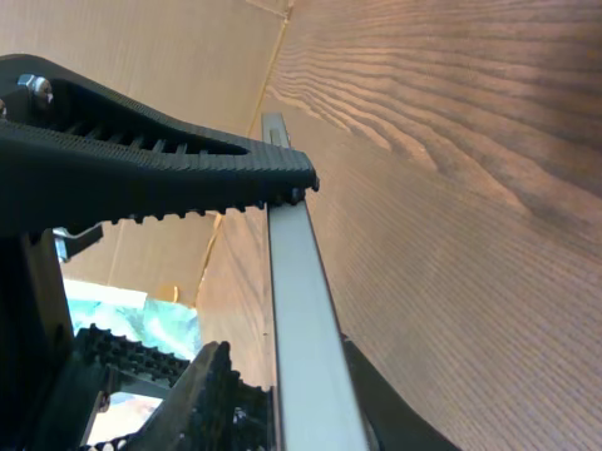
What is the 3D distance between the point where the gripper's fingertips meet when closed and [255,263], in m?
0.460

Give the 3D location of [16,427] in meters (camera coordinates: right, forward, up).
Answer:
(-0.080, 0.106, -0.057)

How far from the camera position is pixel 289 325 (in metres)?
0.066

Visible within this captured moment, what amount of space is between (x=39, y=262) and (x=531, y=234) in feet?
0.685

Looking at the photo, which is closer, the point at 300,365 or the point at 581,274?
the point at 300,365

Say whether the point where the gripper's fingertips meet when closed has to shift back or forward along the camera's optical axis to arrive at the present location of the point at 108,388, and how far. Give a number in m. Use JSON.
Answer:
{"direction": "forward", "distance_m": 0.036}

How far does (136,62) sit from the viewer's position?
644mm

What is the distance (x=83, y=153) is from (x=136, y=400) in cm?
11.3

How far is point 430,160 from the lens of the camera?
0.925 feet

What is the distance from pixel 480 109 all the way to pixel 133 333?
83.4cm

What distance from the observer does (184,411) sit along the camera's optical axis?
2.53 inches

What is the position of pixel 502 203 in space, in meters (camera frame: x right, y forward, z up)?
(0.105, 0.225, 0.012)

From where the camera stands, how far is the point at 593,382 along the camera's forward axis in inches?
6.62

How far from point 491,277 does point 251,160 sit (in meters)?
0.182

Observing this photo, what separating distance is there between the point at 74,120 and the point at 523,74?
23.0cm

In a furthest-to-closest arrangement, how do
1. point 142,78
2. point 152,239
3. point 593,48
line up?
point 152,239
point 142,78
point 593,48

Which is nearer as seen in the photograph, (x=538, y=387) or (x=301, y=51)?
(x=538, y=387)

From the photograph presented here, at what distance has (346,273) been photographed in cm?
34.2

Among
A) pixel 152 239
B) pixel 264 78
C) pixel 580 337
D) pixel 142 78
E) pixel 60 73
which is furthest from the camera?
pixel 152 239

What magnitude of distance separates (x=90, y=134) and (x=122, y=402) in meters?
0.101

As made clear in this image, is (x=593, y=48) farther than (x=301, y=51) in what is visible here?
No

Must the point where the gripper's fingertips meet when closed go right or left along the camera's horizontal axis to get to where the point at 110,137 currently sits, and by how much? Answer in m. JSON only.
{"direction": "left", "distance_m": 0.035}

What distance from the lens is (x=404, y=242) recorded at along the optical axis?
28.8 centimetres

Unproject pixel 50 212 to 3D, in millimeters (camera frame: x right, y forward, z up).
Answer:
(-38, 58, 2)

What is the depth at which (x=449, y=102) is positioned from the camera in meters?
0.279

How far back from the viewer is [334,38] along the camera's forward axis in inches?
19.05

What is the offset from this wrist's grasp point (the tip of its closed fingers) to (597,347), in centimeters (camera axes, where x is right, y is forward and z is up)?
(12.5, 7.6, -1.3)
